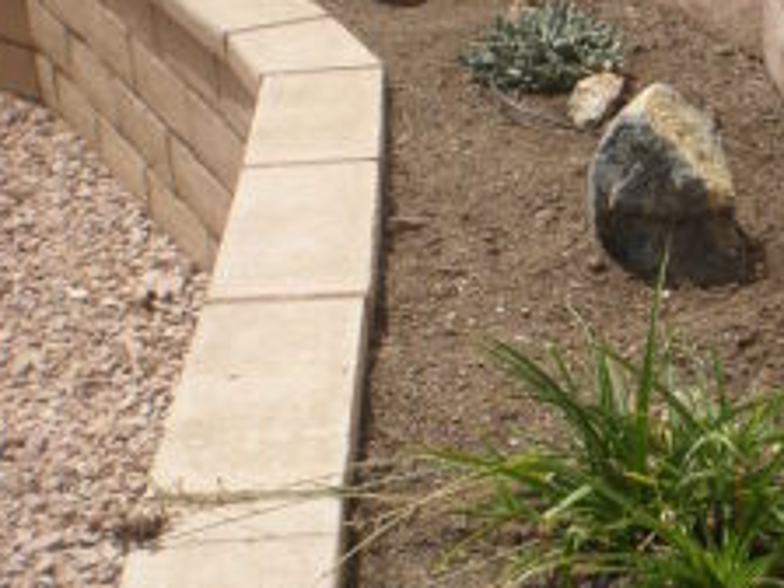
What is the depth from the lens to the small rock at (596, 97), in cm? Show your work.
Opposite edges: (596, 72), (596, 129)
Real size across the line of sight ≈ 14.5 cm
Apparent size = 129 - 72 = 57 px
Focal length ≈ 1830 px
Distance from the camera = focal length × real size / apparent size = 1830 × 14.5 / 57 = 465.5 cm
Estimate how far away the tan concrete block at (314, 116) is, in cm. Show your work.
Opposite edges: (252, 120), (384, 114)
Real size across the line of sight ≈ 33.6 cm
Apparent size = √((384 - 252)² + (120 - 114)²) = 132 px
Distance from the camera = focal length × real size / apparent size = 1830 × 33.6 / 132 = 465.8 cm
